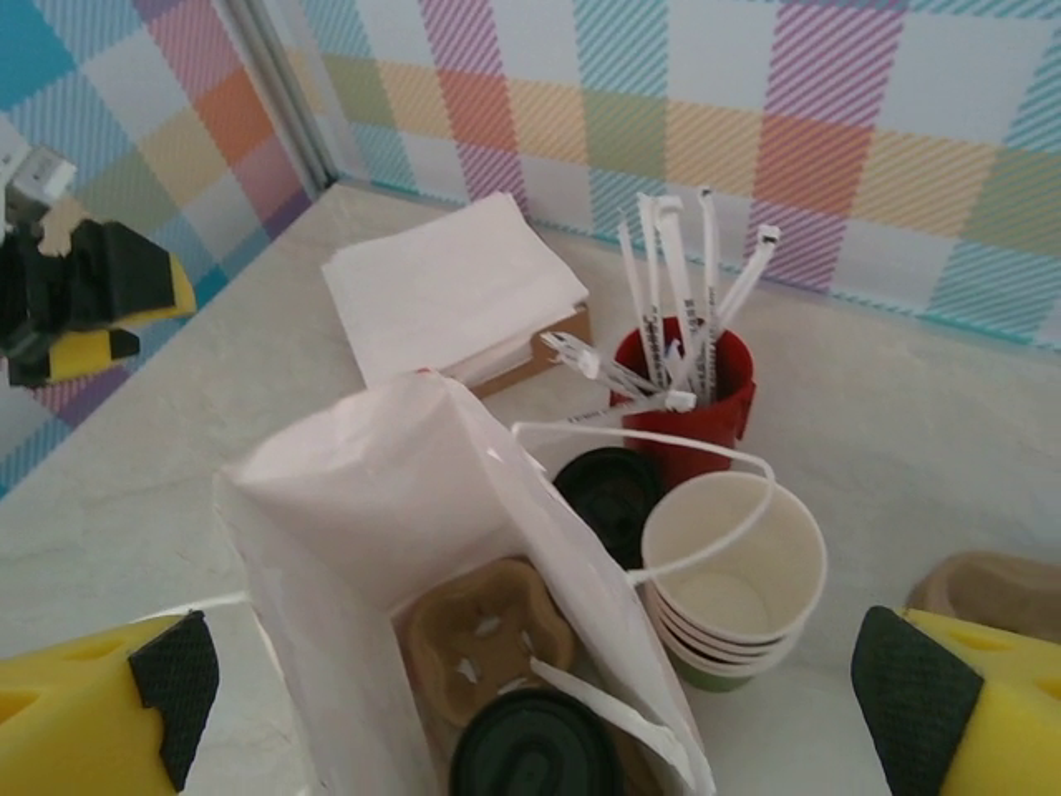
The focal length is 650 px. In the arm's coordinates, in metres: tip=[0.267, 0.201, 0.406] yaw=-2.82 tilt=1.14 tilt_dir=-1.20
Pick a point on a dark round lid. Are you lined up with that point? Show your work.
Dark round lid: pixel (531, 745)
Spot straight below the gripper: below the picture
Offset right in the picture ≈ -0.035 m
Offset up in the picture ≈ 0.039 m
Picture right, in the arm's axes = (cos(yaw), sin(yaw)) = (cos(-2.82), sin(-2.82)) = (-0.949, -0.316)
Picture up, in the arm's axes = (-sin(yaw), cos(yaw)) = (0.316, -0.949)
Move = offset right × picture right + offset up × picture up = -0.035 × (-0.949, -0.316) + 0.039 × (0.316, -0.949) = (0.046, -0.026) m
Goal = tip + move = (0.267, 0.201) + (0.046, -0.026) = (0.313, 0.175) m
Distance to move = √(0.046² + (-0.026)²) = 0.053 m
Lined up (within 0.02 m)? 0.053 ≥ 0.02, so no
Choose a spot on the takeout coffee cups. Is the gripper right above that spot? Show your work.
Takeout coffee cups: pixel (730, 574)
Spot straight below the gripper: below the picture
Offset right in the picture ≈ 0.089 m
Offset up in the picture ≈ 0.142 m
Picture right, in the arm's axes = (cos(yaw), sin(yaw)) = (cos(-2.82), sin(-2.82)) = (-0.949, -0.316)
Picture up, in the arm's axes = (-sin(yaw), cos(yaw)) = (0.316, -0.949)
Move = offset right × picture right + offset up × picture up = 0.089 × (-0.949, -0.316) + 0.142 × (0.316, -0.949) = (-0.040, -0.163) m
Goal = tip + move = (0.267, 0.201) + (-0.040, -0.163) = (0.227, 0.038) m
Distance to move = √((-0.040)² + (-0.163)²) = 0.168 m
Lined up (within 0.02 m)? 0.168 ≥ 0.02, so no
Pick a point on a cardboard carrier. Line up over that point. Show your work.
Cardboard carrier: pixel (481, 637)
Spot straight below the gripper: below the picture
Offset right in the picture ≈ -0.087 m
Offset up in the picture ≈ 0.137 m
Picture right, in the arm's axes = (cos(yaw), sin(yaw)) = (cos(-2.82), sin(-2.82)) = (-0.949, -0.316)
Picture up, in the arm's axes = (-sin(yaw), cos(yaw)) = (0.316, -0.949)
Move = offset right × picture right + offset up × picture up = -0.087 × (-0.949, -0.316) + 0.137 × (0.316, -0.949) = (0.126, -0.103) m
Goal = tip + move = (0.267, 0.201) + (0.126, -0.103) = (0.393, 0.098) m
Distance to move = √(0.126² + (-0.103)²) = 0.163 m
Lined up before the move (within 0.02 m)? 0.163 ≥ 0.02, so no
